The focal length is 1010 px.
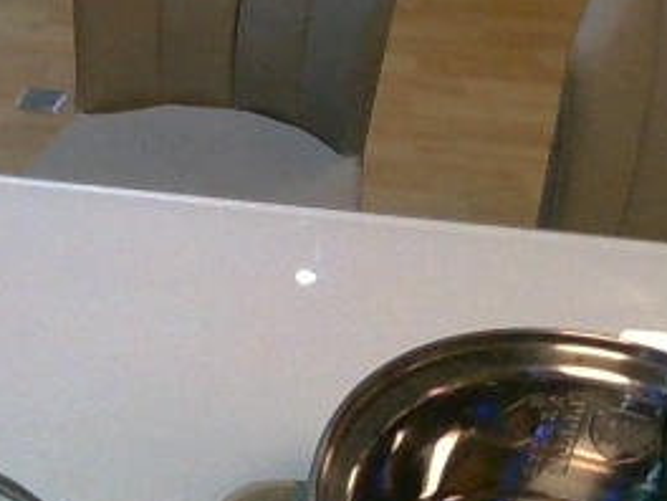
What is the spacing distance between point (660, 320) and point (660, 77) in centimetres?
50.6

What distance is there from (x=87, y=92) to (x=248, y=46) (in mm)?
258

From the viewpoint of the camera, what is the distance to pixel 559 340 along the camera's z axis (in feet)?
1.53

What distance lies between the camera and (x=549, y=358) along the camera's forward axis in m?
0.46

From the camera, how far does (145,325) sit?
678mm

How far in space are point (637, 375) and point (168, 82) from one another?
1.21 meters

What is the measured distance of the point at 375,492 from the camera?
41.5 centimetres

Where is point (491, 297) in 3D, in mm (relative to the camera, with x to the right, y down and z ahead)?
(109, 32, 755)

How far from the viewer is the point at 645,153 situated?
48.40 inches

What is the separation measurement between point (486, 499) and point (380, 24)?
1018 mm

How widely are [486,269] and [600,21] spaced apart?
465 mm

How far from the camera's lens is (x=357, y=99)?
4.783ft

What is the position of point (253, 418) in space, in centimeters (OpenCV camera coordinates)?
(-4.9, 10.1, 61.9)

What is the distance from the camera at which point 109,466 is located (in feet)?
1.86

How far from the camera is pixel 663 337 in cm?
74.3

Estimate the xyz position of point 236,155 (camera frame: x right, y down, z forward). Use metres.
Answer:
(-0.142, -0.138, 1.465)

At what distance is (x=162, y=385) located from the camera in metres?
0.63
